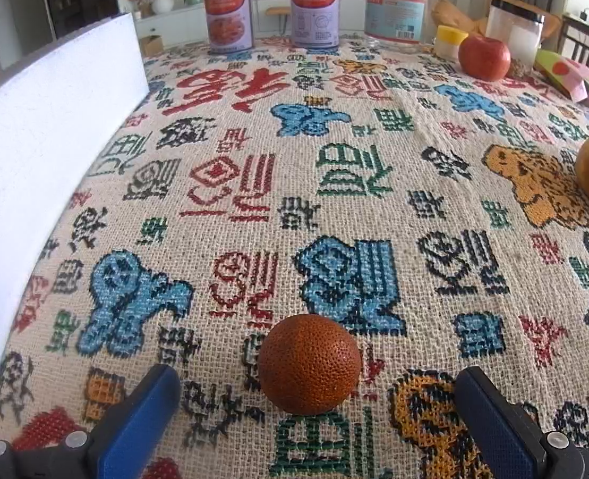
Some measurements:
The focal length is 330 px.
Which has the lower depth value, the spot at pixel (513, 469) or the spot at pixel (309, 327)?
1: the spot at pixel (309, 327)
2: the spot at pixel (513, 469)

2

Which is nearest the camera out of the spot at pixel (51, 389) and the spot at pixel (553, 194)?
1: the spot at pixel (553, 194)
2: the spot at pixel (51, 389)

2

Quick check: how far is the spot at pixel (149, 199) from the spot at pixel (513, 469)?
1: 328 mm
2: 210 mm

2

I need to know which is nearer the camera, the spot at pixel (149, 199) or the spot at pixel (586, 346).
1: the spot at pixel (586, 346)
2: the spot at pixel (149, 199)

1

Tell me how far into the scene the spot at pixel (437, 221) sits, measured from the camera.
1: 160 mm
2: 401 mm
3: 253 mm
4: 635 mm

1

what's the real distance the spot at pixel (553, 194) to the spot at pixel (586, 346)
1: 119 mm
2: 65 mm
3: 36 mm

1

